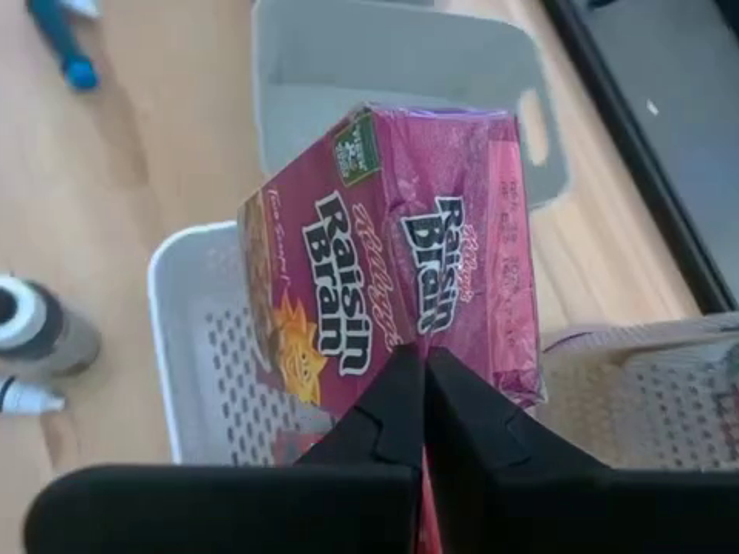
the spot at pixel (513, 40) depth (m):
0.35
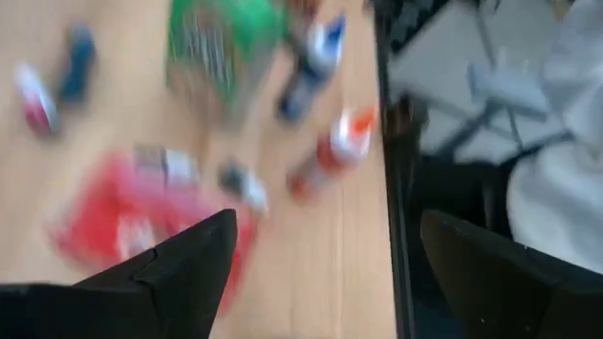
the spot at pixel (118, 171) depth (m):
0.24
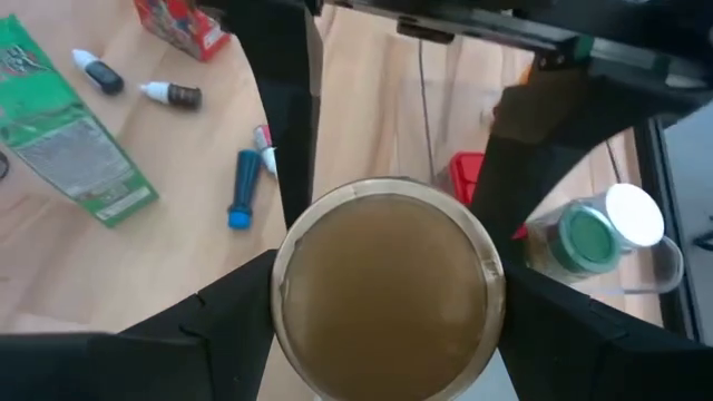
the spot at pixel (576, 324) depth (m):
0.06
